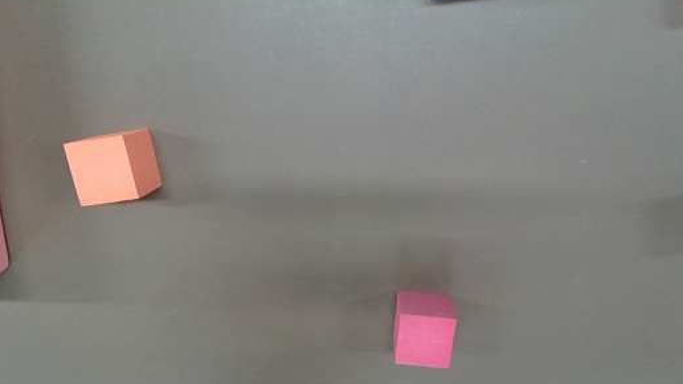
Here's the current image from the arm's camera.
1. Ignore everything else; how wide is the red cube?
6.1 cm
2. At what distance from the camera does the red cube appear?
52.8 cm
